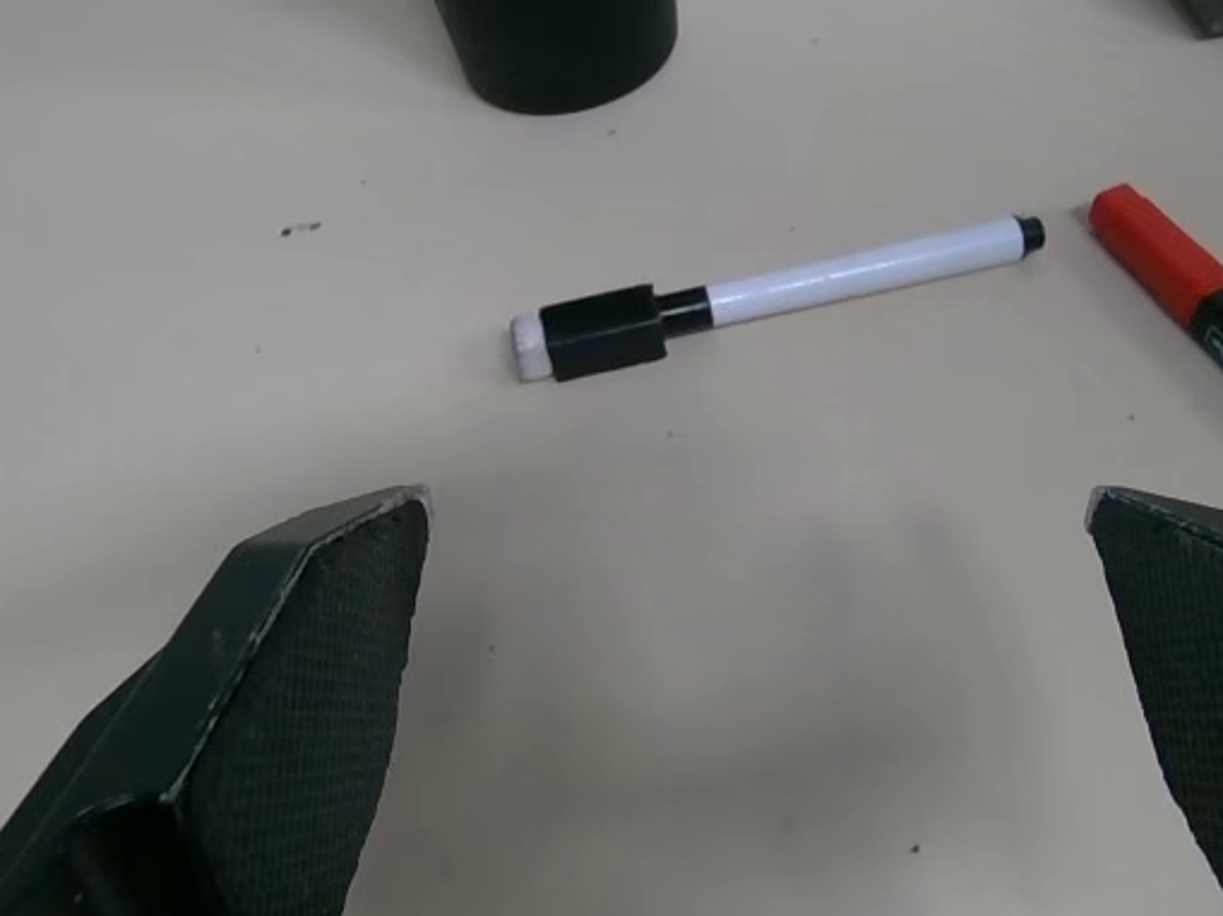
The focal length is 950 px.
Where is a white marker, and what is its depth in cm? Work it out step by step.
Location: (621, 328)
Edges: (514, 353), (1044, 232)
Apparent size = sqrt((1044 - 514)^2 + (353 - 232)^2) = 544 px
Actual size ≈ 10.9 cm
Distance = focal length * actual size / apparent size = 950 * 10.9 / 544 = 19.0 cm
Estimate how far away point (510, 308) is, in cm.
20.3
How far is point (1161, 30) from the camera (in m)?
0.23
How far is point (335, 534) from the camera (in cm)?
7.9
